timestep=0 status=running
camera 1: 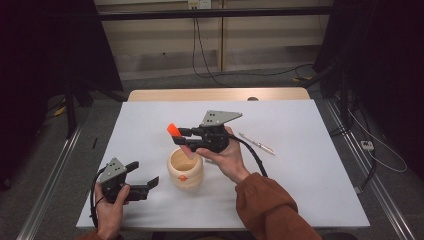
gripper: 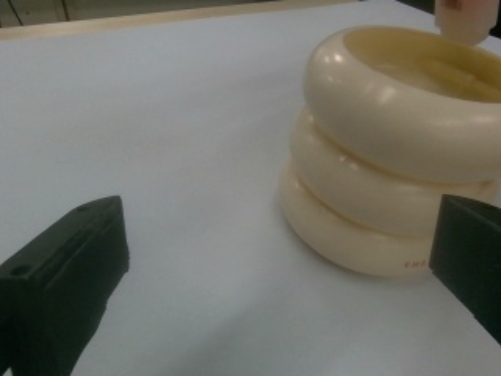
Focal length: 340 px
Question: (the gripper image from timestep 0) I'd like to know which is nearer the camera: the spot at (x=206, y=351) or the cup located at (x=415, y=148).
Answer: the cup located at (x=415, y=148)

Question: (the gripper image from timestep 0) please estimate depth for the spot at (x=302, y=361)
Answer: 150 mm

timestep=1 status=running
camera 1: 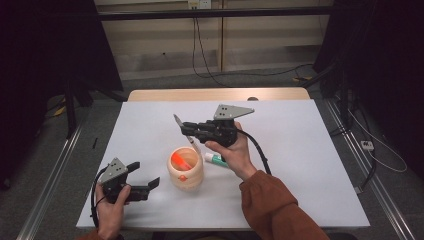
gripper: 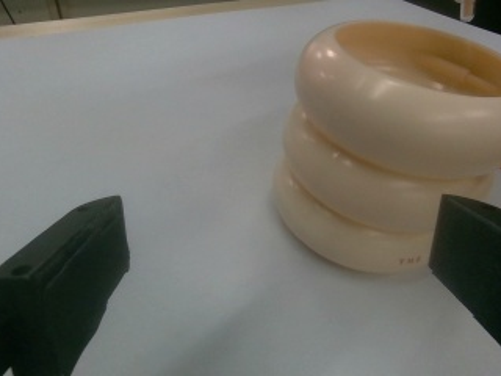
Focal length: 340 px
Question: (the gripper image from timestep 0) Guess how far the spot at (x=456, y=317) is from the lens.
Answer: 174 mm

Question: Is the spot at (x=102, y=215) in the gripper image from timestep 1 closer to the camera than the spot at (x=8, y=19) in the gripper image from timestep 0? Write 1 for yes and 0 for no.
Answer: 1

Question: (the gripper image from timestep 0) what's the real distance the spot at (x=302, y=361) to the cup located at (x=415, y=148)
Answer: 102 mm

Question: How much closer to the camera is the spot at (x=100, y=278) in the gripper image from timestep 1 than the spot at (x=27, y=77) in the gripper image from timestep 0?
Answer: 209 mm

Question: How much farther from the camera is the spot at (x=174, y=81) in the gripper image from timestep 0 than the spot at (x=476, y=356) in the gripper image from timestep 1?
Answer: 152 mm

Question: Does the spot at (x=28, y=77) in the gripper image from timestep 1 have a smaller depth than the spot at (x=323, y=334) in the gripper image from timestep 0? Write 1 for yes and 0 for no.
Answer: 0

